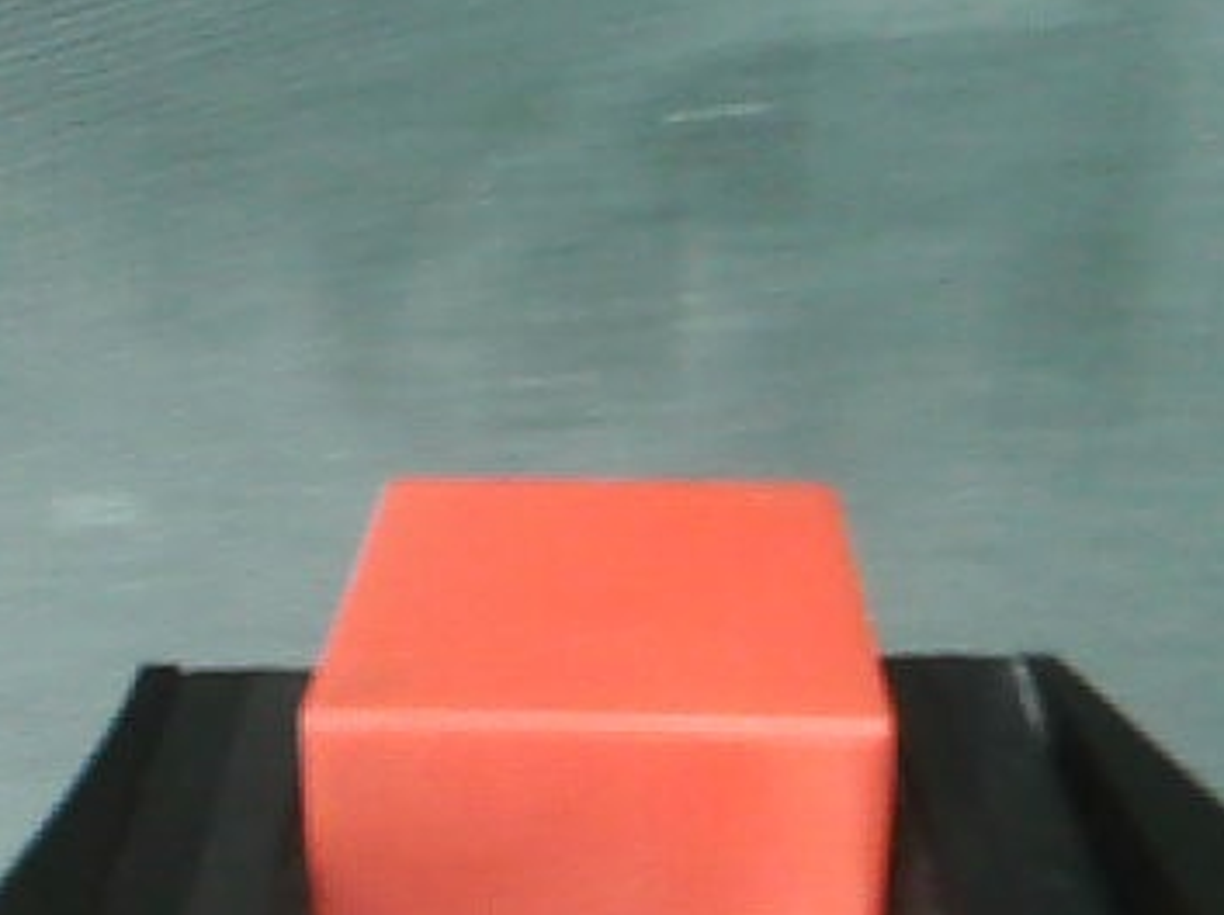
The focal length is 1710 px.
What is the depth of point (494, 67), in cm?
16.7
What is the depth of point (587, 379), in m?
0.177
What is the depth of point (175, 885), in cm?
9.0
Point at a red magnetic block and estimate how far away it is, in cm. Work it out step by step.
Position in the image: (598, 726)
Opposite edges: (305, 837), (884, 841)
Apparent size = √((884 − 305)² + (841 − 837)²) = 579 px
Real size ≈ 3.3 cm
Distance from the camera = focal length × real size / apparent size = 1710 × 3.3 / 579 = 9.7 cm
